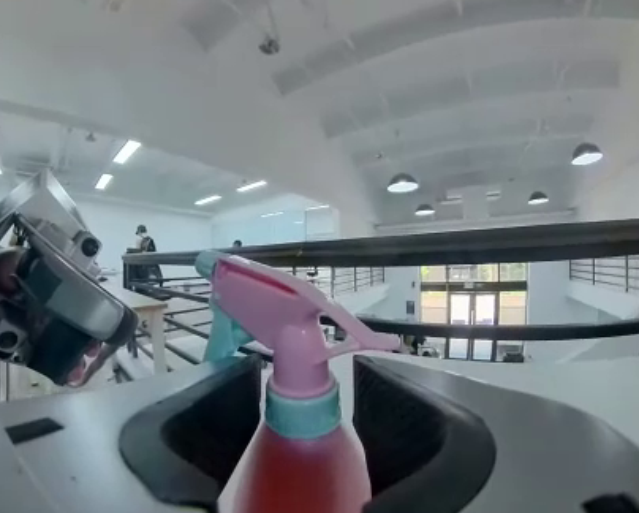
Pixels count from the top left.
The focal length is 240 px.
> In this photo, does the spot at <442, 330> lie less than 0.9 m from the point the shot was taken from? (Y/N)
Y.
> Could you estimate how far the spot at <318, 91> is from the camera? Tell me briefly.
3.53 m, roughly.
> Distance of the spot at <442, 330> relative to the spot at <362, 296>? Tell me briefly.
Just about 5.99 m.
> which one closer to camera, the spot at <296, 165> or the spot at <362, 296>? Tell me briefly.
Going with the spot at <296, 165>.
> What distance separates the spot at <467, 48> from the camera? Answer in a sentence.
The depth is 2.42 m.
> I need the actual distance from the spot at <119, 87> to the spot at <176, 216>, not the on-screen one. Answer in a sentence.
That's roughly 4.85 m.
